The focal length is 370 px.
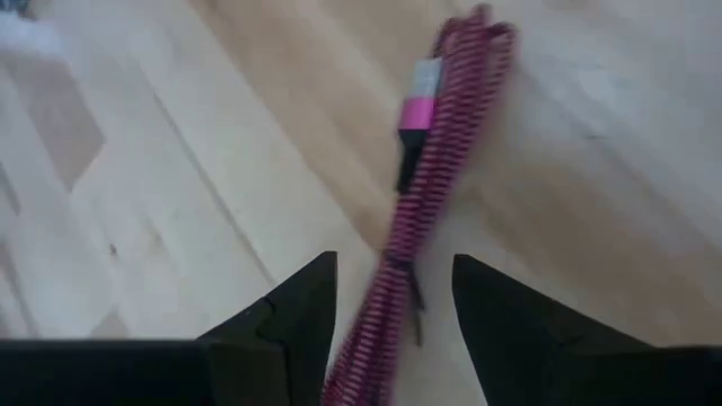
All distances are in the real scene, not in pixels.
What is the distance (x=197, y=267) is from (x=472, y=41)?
14.5 cm

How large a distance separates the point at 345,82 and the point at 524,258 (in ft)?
0.282

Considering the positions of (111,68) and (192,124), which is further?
(111,68)

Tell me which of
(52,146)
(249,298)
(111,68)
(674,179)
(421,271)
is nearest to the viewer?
(674,179)

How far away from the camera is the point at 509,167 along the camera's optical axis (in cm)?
11.3

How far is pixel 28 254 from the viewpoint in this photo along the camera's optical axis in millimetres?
227

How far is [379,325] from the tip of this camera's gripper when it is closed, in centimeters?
2.3

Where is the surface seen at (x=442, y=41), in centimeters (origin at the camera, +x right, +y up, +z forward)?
(2.5, 5.0, 11.2)

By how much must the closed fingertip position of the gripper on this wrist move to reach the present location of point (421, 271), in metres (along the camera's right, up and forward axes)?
(0.010, -0.004, 0.016)

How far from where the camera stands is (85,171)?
202 millimetres

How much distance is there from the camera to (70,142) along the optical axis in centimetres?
20.8

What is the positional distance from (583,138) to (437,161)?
0.139 ft

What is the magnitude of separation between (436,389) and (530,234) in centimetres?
6.1

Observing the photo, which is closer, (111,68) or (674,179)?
(674,179)

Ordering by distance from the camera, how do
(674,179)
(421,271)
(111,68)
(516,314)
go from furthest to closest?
(111,68) > (421,271) > (674,179) > (516,314)

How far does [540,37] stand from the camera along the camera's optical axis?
10.9 cm

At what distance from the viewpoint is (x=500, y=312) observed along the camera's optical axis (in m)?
0.076

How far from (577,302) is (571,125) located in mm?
51

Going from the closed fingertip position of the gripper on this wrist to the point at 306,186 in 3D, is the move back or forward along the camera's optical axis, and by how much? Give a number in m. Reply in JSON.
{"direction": "forward", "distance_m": 0.034}

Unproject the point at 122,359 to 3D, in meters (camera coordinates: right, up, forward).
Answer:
(-0.023, -0.015, 0.035)

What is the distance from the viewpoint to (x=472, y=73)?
0.103 meters

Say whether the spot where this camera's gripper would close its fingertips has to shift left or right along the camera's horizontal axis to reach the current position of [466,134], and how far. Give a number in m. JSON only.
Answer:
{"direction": "right", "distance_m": 0.020}

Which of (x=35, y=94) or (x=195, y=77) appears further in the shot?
(x=35, y=94)

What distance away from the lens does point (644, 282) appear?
99mm

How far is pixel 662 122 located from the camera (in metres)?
0.097

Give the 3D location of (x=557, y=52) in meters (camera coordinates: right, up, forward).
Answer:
(0.058, 0.045, 0.107)

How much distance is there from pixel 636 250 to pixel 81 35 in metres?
0.274
